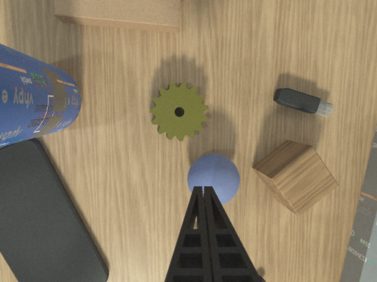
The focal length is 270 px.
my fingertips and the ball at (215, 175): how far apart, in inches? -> 2.5 in
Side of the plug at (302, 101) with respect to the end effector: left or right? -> right
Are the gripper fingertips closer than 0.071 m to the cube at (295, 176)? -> nope
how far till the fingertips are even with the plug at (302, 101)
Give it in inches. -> 4.4 in
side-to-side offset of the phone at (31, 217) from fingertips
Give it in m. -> left 0.134 m
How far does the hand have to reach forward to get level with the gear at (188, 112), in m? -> 0.090 m
